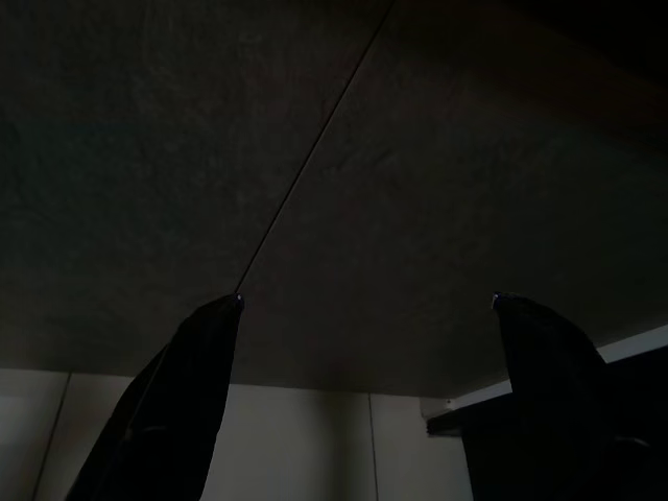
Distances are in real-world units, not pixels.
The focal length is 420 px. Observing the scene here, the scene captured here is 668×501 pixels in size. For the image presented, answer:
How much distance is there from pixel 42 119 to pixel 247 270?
0.660ft

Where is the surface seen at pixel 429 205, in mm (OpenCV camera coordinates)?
(73, -31, 315)

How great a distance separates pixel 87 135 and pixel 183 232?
0.107 m

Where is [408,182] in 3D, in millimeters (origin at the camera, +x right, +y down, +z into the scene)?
(53, -44, 291)

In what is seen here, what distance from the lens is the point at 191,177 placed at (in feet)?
0.916

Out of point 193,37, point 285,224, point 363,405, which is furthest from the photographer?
point 363,405

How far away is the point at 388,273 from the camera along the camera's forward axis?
405 millimetres

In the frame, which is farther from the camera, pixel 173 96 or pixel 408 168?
pixel 408 168

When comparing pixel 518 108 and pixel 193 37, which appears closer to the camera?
pixel 193 37

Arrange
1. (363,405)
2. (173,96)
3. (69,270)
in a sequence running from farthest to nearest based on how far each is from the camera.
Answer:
(363,405) > (69,270) > (173,96)

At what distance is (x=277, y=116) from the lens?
23.7 centimetres

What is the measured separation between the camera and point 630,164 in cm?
28.0

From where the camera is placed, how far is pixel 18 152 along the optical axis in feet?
0.835

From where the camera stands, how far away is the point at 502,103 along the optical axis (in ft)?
0.767

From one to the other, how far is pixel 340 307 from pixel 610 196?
0.274 meters

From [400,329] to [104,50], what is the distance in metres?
0.433

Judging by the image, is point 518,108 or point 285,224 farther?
point 285,224

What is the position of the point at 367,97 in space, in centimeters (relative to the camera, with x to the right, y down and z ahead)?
(1.9, -8.1, 22.8)

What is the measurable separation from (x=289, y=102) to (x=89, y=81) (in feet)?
0.338

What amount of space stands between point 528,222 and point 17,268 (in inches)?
17.53

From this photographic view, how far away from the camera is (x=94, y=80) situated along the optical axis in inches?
8.43

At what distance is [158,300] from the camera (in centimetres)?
43.5

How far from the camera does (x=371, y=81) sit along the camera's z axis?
0.219 m
